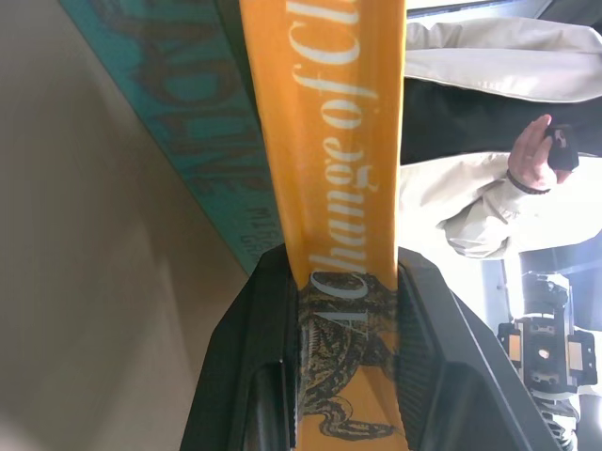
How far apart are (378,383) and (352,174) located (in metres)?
0.045

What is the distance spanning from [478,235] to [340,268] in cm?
72.7

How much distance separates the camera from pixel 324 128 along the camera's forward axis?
6.1cm

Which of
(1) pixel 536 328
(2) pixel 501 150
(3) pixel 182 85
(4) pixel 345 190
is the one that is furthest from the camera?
(2) pixel 501 150

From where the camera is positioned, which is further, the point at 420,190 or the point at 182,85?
the point at 420,190

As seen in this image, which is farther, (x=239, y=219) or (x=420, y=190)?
(x=420, y=190)

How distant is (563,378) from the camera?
0.252 metres

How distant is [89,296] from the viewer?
3.25 inches

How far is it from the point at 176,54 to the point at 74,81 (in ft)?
0.079

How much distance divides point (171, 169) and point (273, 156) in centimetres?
6.5

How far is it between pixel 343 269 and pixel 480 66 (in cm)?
68.3

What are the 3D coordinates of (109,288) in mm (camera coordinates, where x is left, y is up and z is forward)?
(46, -15, 88)

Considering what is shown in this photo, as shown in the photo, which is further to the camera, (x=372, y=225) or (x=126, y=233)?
(x=126, y=233)

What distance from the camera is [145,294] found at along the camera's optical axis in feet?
0.330

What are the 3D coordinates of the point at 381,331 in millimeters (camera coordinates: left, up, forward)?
(-16, -21, 75)

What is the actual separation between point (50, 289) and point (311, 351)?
54mm

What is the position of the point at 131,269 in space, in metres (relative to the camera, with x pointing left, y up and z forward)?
(0.044, -0.011, 0.096)

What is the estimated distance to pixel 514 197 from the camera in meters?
0.623

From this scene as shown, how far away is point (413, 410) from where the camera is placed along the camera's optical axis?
0.236 feet

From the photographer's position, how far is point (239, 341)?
0.065 m

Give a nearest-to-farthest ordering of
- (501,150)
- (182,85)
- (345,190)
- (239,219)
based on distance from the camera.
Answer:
(345,190) < (182,85) < (239,219) < (501,150)

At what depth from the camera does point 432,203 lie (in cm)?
70.2

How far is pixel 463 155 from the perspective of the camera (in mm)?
641
